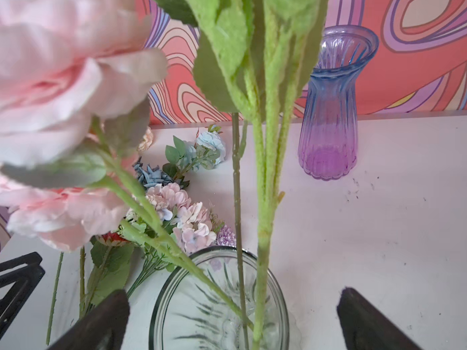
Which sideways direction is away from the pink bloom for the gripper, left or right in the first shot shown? right
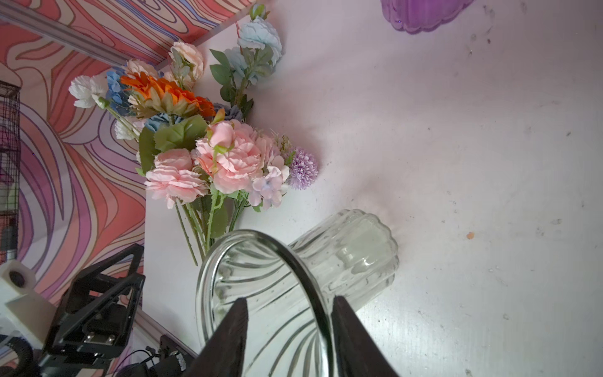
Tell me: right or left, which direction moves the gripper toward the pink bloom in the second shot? left
